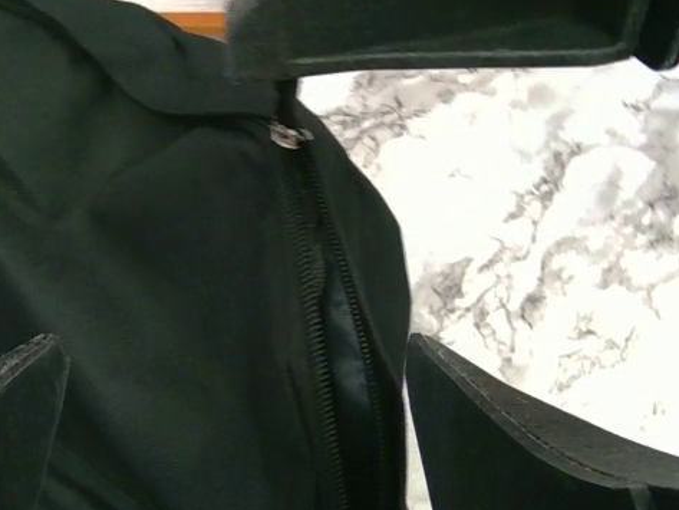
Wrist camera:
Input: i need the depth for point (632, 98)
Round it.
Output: around 53 cm
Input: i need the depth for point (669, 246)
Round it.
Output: around 47 cm
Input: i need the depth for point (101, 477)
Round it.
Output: around 21 cm
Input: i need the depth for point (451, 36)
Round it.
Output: around 13 cm
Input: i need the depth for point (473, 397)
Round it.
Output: around 11 cm
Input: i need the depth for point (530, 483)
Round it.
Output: around 9 cm
